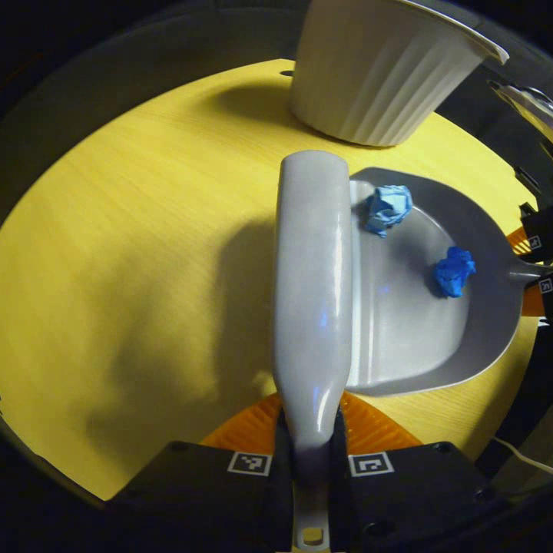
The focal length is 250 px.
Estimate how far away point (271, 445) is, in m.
0.08
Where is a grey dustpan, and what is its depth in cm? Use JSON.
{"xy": [413, 338], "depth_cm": 19.9}
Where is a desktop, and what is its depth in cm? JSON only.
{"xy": [129, 246], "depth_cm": 17.4}
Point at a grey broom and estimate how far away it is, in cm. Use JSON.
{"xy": [313, 284], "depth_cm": 9.8}
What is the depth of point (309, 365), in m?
0.09
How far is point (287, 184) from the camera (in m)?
0.11
